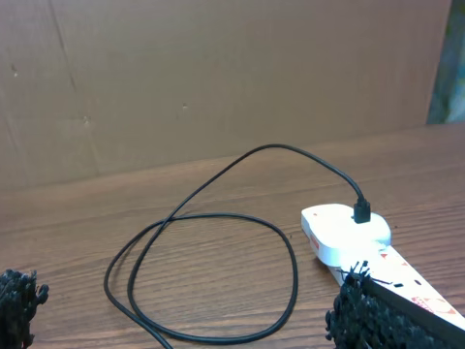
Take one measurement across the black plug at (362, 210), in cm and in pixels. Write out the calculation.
Actual span ~ 2.4 cm
Opposite edges: (362, 198), (362, 222)
Apparent span = 222 - 198 = 24 px
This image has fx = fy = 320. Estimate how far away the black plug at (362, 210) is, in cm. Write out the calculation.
Distance = focal length * actual span / apparent span = 320 * 2.4 / 24 = 32.0 cm
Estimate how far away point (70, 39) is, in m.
0.542
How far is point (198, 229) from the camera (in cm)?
44.5
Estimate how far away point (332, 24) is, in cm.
53.2
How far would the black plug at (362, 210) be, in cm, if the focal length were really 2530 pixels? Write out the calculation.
Distance = focal length * actual span / apparent span = 2530 * 2.4 / 24 = 253.0 cm
